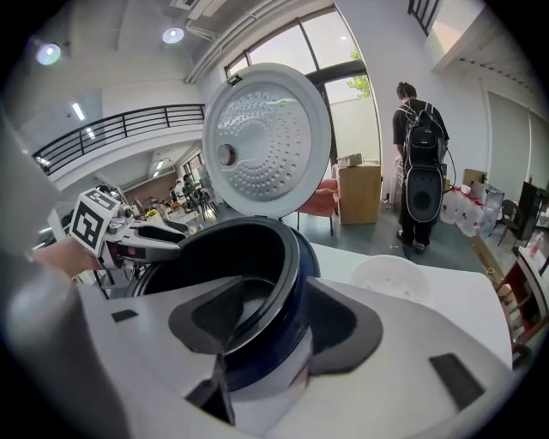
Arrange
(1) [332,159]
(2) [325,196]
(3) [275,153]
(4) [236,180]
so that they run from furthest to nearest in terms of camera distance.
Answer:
1. (1) [332,159]
2. (2) [325,196]
3. (4) [236,180]
4. (3) [275,153]

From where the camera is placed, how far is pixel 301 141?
0.550ft

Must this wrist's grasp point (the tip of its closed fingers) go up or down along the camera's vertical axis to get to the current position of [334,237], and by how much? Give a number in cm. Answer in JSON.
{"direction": "down", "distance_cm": 24.8}

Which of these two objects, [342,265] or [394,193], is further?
[394,193]

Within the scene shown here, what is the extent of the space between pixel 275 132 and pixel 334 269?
0.388 m

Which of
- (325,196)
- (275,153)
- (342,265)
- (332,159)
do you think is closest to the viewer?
(275,153)

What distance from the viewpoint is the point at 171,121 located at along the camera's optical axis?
2772mm

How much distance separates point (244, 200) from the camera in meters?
0.265

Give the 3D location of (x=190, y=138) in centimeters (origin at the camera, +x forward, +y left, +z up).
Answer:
(323.9, 260.4, 235.0)

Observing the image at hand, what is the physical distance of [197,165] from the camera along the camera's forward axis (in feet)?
18.075

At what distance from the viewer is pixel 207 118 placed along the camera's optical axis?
0.720 ft

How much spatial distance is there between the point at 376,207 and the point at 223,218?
10.327ft

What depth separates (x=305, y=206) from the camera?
1673 millimetres

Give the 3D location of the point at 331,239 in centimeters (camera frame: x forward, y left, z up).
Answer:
(157.2, -72.9, -32.0)

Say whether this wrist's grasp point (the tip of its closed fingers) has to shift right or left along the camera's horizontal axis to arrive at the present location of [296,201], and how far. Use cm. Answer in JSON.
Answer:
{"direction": "right", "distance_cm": 4.0}

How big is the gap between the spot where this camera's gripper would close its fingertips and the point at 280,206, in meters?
0.130

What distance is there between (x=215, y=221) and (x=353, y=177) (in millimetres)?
3016

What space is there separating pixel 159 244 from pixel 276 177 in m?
0.218

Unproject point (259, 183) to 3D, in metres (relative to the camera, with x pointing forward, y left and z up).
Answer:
(0.236, 0.028, 0.057)

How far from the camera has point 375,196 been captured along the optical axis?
1424 millimetres

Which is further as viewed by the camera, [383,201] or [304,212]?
[383,201]

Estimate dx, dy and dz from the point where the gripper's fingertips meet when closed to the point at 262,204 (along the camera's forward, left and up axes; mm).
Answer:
(135, 15, 72)

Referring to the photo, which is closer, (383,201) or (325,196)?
(325,196)

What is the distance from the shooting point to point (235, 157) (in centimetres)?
23.9

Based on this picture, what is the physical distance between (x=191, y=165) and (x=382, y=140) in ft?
24.218

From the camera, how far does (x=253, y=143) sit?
20.8 centimetres

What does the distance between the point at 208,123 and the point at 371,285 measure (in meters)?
0.546
